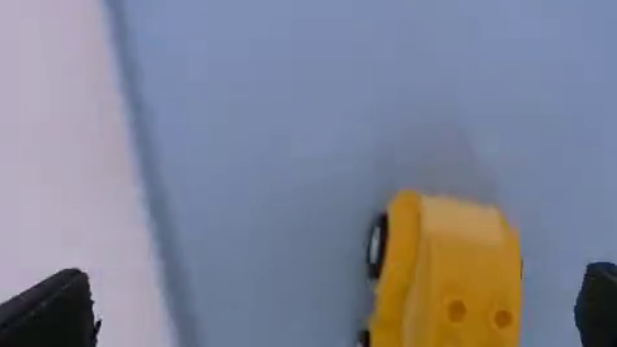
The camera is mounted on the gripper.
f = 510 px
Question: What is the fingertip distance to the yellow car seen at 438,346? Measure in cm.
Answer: 7.8 centimetres

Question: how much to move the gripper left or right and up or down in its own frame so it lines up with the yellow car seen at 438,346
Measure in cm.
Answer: right by 3.1 centimetres; down by 6.0 centimetres

